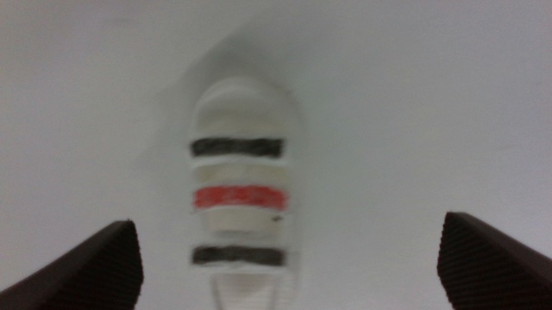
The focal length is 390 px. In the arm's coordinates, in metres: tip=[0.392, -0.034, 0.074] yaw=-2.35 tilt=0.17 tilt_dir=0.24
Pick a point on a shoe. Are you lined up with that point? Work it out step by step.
Shoe: pixel (239, 198)
Where the gripper would land: (313, 170)
Offset right in the picture: about -0.028 m
Offset up in the picture: about 0.000 m
Picture right, in the arm's axes = (cos(yaw), sin(yaw)) = (cos(-2.35), sin(-2.35)) = (-0.703, -0.711)
Picture up, in the arm's axes = (-sin(yaw), cos(yaw)) = (0.711, -0.703)
Move = offset right * picture right + offset up * picture up = -0.028 * (-0.703, -0.711) + 0.000 * (0.711, -0.703) = (0.020, 0.020) m
Target = tip + move = (0.392, -0.034) + (0.020, 0.020) = (0.412, -0.014) m
Length of the move = sqrt(0.020^2 + 0.020^2) = 0.028 m
Lined up (within 0.02 m)? 0.028 >= 0.02, so no
